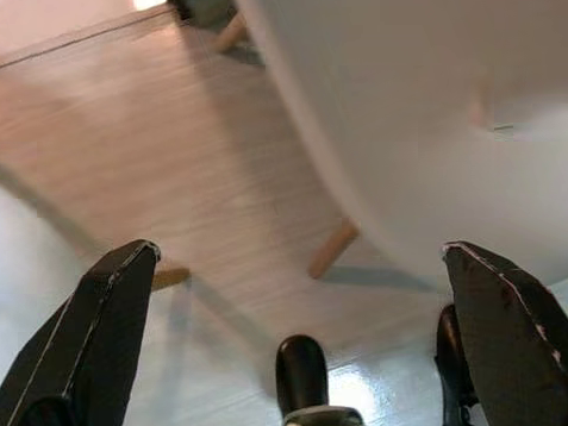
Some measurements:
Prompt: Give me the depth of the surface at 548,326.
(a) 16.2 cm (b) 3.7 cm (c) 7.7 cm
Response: c

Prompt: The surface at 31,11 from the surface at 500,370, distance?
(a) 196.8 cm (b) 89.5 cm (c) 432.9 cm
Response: b

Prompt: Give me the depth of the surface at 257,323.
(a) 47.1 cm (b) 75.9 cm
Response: b

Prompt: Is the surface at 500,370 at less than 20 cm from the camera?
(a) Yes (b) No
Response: a

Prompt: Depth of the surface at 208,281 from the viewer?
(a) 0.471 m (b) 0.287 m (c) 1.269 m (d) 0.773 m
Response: d

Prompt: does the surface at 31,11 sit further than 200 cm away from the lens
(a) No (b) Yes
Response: a

